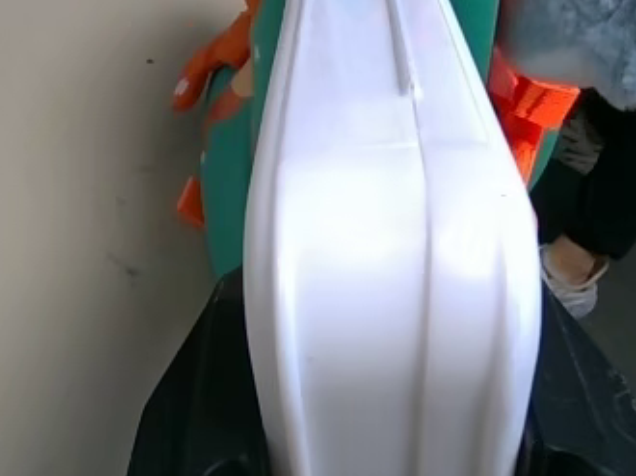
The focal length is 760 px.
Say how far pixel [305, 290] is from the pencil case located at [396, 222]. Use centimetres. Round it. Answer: 1 cm
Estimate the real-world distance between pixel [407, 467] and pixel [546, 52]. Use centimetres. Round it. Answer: 19 cm
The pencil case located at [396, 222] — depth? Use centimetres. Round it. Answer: 8 cm
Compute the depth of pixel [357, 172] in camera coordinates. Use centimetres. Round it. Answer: 8 cm
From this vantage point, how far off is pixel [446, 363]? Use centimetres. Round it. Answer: 8 cm
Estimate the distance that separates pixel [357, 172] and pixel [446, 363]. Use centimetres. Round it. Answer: 2 cm
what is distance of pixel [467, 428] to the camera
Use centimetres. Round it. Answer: 8 cm
